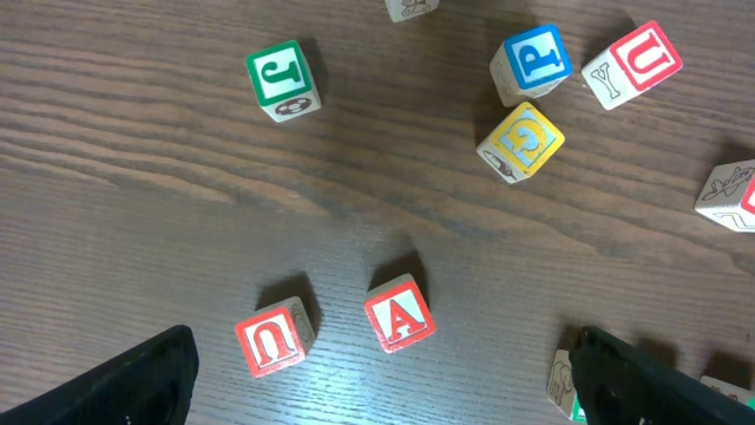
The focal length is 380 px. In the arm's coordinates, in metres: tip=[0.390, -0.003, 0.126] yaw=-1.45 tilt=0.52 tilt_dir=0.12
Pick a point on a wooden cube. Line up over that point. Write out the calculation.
Wooden cube: pixel (396, 318)
Going straight down, the gripper lands at: (378, 289)
Offset right in the image ≈ 0.010 m
Offset up in the image ≈ -0.014 m
Image right, in the arm's axes = (cos(yaw), sin(yaw)) = (cos(-1.45), sin(-1.45)) = (0.121, -0.993)
Image up, in the arm's axes = (-sin(yaw), cos(yaw)) = (0.993, 0.121)
Move = offset right * image right + offset up * image up = 0.010 * (0.121, -0.993) + (-0.014) * (0.993, 0.121) = (-0.013, -0.012) m
Target = tip + move = (0.390, -0.003) + (-0.013, -0.012) = (0.377, -0.015) m
Distance to move = sqrt((-0.013)^2 + (-0.012)^2) = 0.018 m
Lined up already (within 0.02 m)? 0.018 < 0.02, so yes
